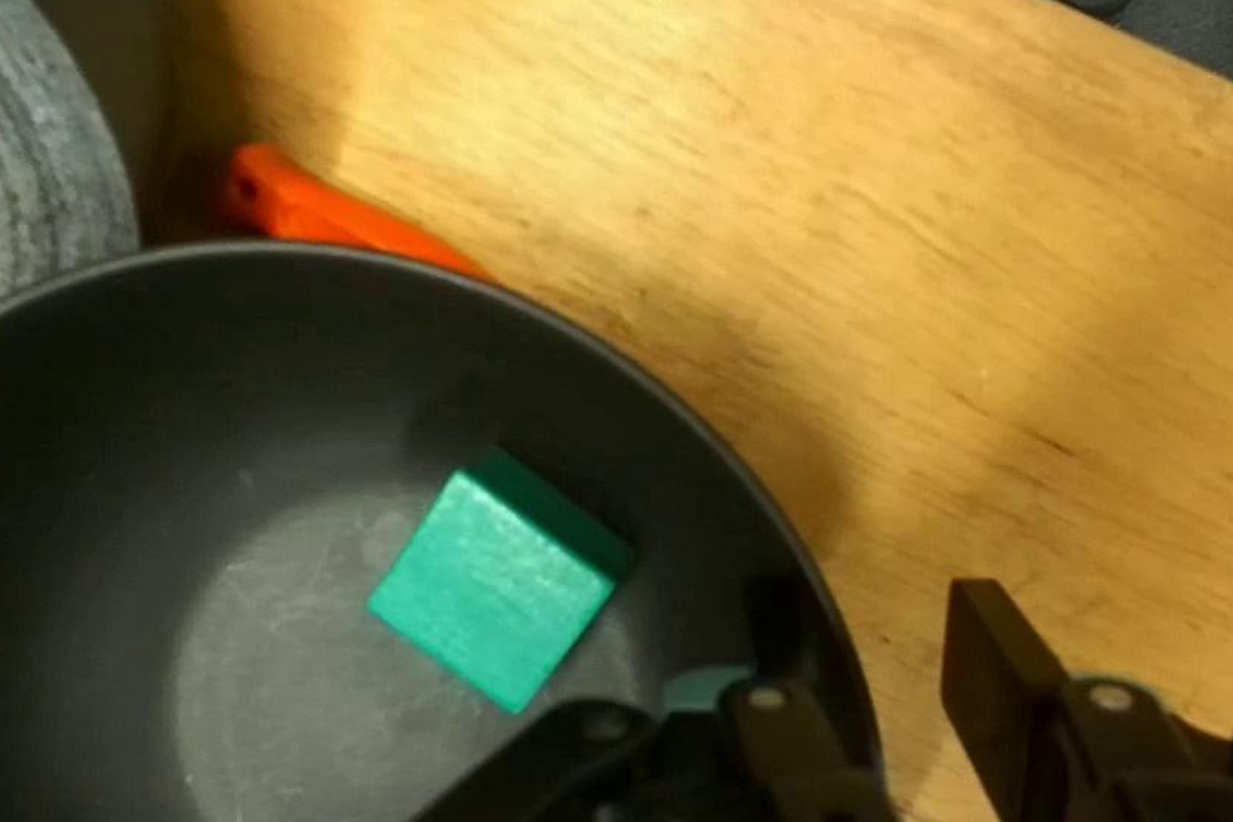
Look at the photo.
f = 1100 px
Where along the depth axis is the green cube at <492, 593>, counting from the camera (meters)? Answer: approx. 0.197 m
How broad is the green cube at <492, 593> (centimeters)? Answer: approx. 3.4 cm
